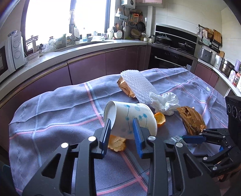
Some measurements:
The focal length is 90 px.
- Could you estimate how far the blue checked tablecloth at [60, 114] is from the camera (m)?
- 0.180 metres
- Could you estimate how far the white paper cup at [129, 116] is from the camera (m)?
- 0.118 metres
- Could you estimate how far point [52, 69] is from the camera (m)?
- 0.373 metres
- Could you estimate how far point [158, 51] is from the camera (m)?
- 1.303 metres
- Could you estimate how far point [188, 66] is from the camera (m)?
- 1.176 metres
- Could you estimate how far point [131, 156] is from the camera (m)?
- 0.128 metres
